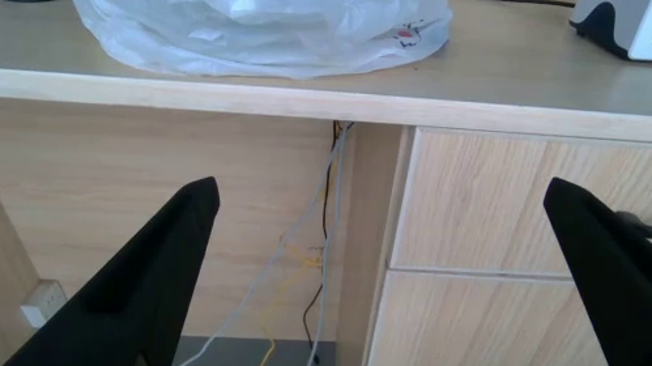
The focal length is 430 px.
Query: Answer this for the image: the surface at (4, 350) closer to the camera than the surface at (642, 174)? Write 1 for yes and 0 for no.
Result: 0
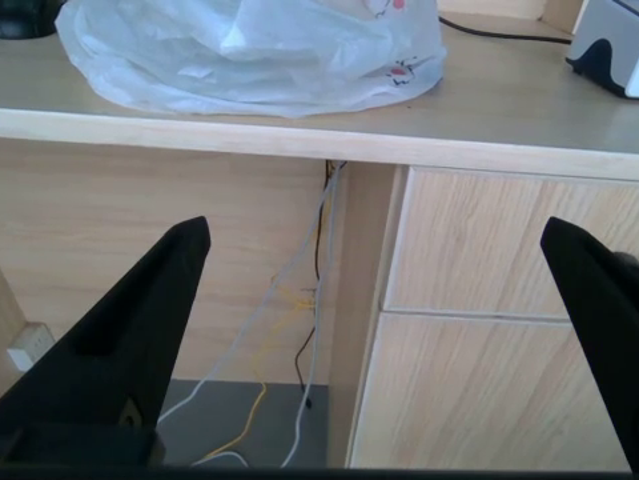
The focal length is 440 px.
Query: Answer this for the image: the surface at (559, 238) closer to the camera than the surface at (248, 383)? Write 1 for yes and 0 for no.
Result: 1
